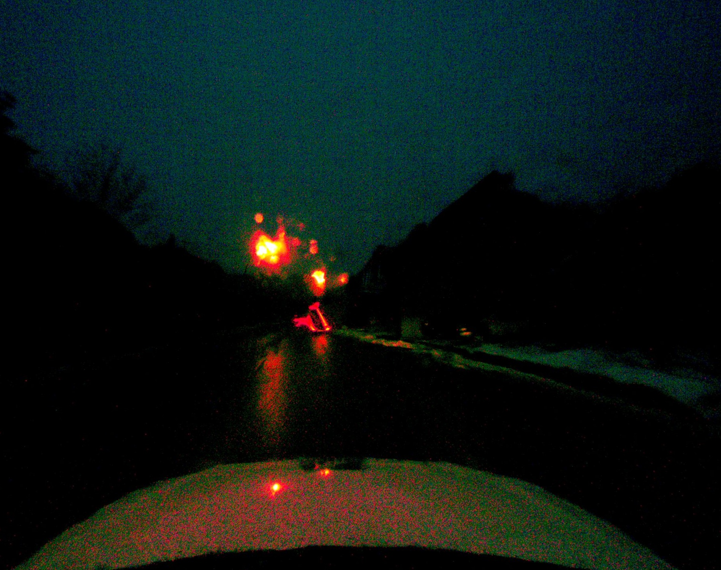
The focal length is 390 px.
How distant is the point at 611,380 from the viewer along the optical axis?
27.3 ft

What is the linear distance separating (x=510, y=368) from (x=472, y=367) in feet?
3.42

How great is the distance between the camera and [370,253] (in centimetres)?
3601

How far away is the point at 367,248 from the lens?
36667mm

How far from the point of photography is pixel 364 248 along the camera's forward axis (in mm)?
36654

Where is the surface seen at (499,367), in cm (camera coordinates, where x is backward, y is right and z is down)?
(-1066, 371, 218)

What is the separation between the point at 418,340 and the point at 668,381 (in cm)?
1332

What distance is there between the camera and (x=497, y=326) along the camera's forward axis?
691 inches

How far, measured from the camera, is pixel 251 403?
653cm

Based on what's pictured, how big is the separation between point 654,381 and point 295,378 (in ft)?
23.7

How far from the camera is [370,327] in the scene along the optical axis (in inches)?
1202

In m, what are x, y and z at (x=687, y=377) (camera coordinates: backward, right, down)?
(-7.85, 6.21, 1.76)

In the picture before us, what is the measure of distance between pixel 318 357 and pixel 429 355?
4.02 m

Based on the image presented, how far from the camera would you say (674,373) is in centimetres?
822

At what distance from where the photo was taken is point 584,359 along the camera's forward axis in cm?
1062

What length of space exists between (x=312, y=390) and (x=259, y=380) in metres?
1.83

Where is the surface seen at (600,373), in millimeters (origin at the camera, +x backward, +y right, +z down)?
(-8862, 5229, 1921)
